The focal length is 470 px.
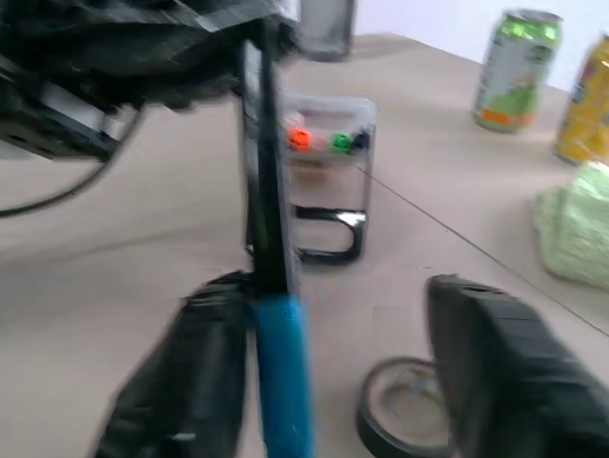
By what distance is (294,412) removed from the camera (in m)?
0.090

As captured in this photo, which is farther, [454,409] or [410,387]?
[410,387]

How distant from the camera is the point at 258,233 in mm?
99

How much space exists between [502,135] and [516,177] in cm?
8.7

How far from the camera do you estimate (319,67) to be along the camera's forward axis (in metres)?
0.637

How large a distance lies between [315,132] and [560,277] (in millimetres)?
181

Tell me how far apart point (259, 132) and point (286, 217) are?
0.020 meters

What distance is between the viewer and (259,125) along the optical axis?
105mm

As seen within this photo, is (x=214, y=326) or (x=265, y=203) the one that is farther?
(x=265, y=203)

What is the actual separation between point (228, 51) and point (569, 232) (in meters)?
0.266

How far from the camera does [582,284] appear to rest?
11.58 inches

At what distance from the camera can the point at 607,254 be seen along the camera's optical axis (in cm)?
28.4

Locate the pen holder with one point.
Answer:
(327, 192)

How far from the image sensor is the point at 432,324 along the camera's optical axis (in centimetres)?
10.0

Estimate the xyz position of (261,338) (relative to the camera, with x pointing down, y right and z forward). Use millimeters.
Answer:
(22, -9, 93)

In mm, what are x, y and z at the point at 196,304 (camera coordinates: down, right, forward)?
(15, -21, 89)

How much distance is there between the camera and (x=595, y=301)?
279 millimetres

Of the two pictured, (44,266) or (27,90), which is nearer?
(27,90)
